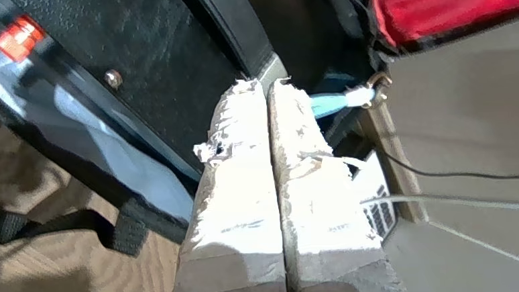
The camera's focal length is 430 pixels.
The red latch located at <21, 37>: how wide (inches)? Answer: Best guess: 0.9in.
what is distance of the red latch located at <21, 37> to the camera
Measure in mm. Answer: 229mm.
